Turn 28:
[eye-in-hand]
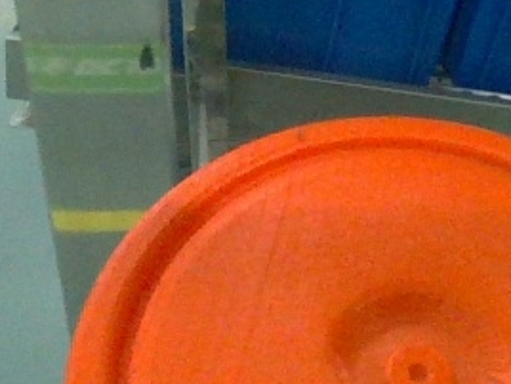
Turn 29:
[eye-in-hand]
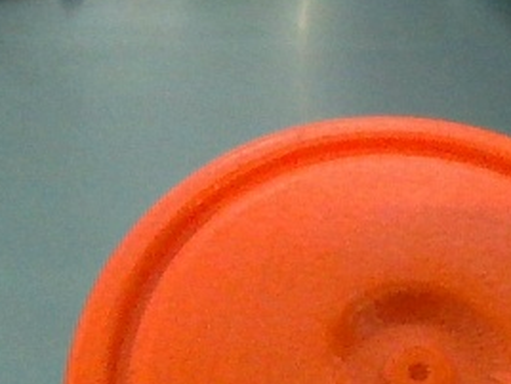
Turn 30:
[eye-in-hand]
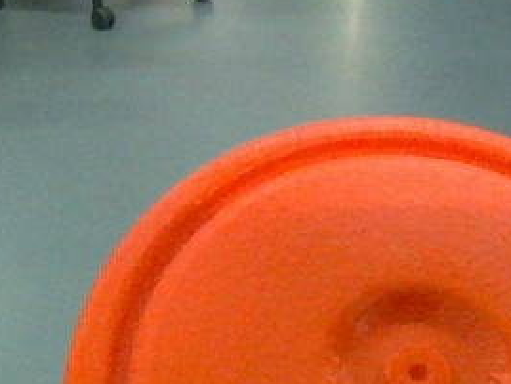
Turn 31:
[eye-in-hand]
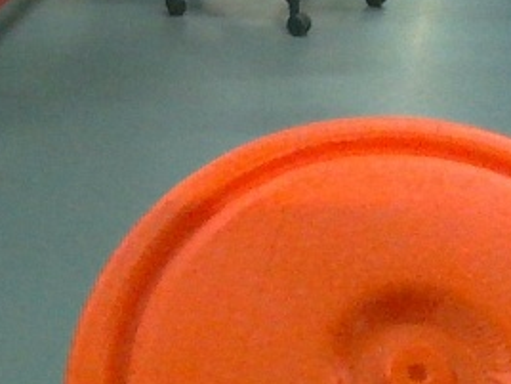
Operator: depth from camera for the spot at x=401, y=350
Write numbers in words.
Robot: Six centimetres.
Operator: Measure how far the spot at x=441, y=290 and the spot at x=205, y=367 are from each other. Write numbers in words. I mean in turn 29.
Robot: Two centimetres.
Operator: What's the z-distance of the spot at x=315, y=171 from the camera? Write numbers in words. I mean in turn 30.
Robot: Seven centimetres.
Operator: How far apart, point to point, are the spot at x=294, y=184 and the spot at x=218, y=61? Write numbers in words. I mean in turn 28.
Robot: Sixty-nine centimetres.
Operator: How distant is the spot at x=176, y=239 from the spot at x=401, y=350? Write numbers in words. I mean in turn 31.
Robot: Two centimetres.
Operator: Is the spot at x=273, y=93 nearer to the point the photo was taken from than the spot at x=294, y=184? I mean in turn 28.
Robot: Nope.
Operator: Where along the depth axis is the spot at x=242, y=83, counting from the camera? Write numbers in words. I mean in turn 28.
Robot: Eighty-five centimetres.
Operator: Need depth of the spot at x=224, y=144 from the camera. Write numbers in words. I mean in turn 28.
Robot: Seventy-seven centimetres.
